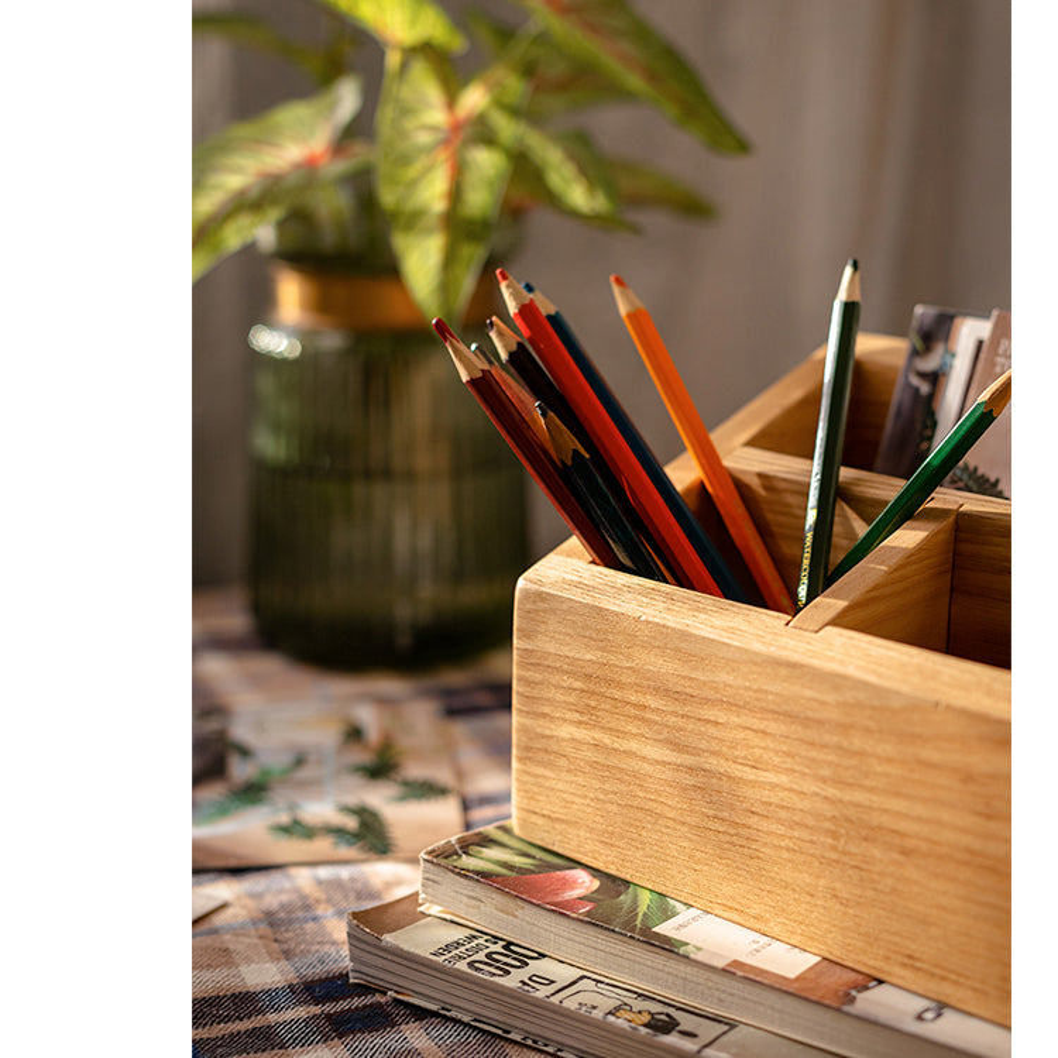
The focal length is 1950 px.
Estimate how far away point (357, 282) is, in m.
0.804
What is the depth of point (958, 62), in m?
0.944
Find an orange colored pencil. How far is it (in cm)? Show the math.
Position in the image: (700, 445)
Edge pixels: (612, 275), (785, 611)
Span in the image = √((785 − 612)² + (611 − 275)²) = 378 px
Actual span ≈ 10.2 cm
Depth = focal length × actual span ÷ span in the image = 1950 × 10.2 ÷ 378 = 52.6 cm
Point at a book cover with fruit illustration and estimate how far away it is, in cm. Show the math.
Position in the image: (642, 913)
Edge pixels: (426, 849), (862, 989)
Span in the image = √((862 − 426)² + (989 − 849)²) = 458 px
Actual span ≈ 11.3 cm
Depth = focal length × actual span ÷ span in the image = 1950 × 11.3 ÷ 458 = 48.1 cm
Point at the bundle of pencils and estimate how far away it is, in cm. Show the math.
Position in the image: (628, 471)
Edge pixels: (442, 340), (899, 522)
Span in the image = √((899 − 442)² + (522 − 340)²) = 492 px
Actual span ≈ 12.5 cm
Depth = focal length × actual span ÷ span in the image = 1950 × 12.5 ÷ 492 = 49.5 cm
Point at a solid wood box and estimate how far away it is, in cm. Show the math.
Position in the image: (794, 718)
Edge pixels: (670, 464), (1003, 1023)
Span in the image = √((1003 − 670)² + (1023 − 464)²) = 651 px
Actual span ≈ 15.6 cm
Depth = focal length × actual span ÷ span in the image = 1950 × 15.6 ÷ 651 = 46.7 cm
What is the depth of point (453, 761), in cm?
72.9
